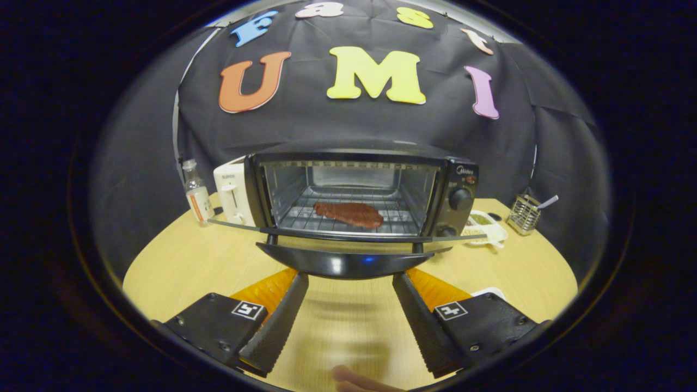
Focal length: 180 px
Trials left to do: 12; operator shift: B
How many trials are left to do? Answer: 12 trials
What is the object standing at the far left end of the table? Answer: A clear bottle with a label
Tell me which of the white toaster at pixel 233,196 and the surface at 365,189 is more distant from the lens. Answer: The surface at 365,189.
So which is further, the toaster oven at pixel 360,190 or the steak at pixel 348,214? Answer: The toaster oven.
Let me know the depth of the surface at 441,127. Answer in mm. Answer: 536 millimeters.
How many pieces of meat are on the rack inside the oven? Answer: There is one piece of meat on the rack.
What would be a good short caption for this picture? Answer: Robot gripper facing an open countertop appliance
